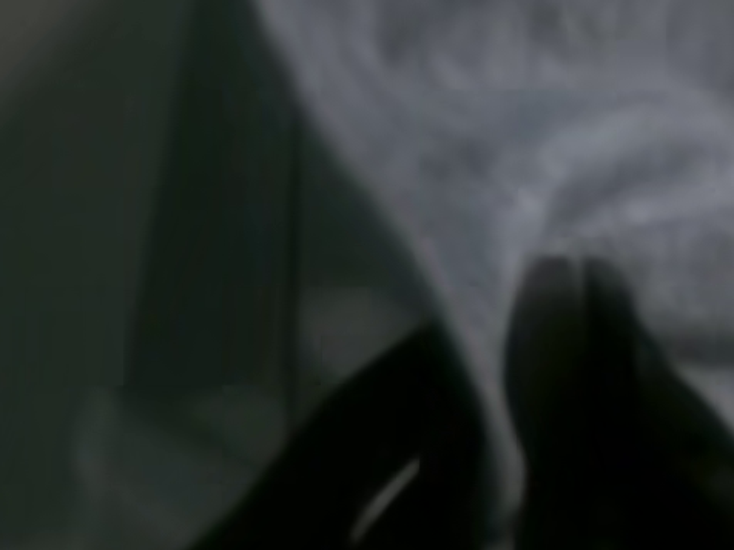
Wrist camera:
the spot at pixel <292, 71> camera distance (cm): 15
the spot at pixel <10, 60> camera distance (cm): 14
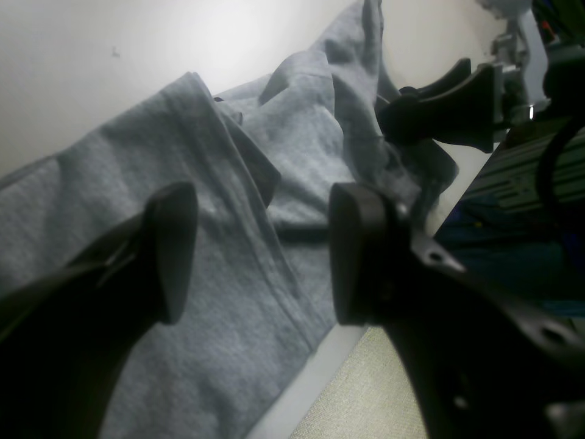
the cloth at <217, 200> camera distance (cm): 20
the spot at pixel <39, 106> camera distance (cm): 16
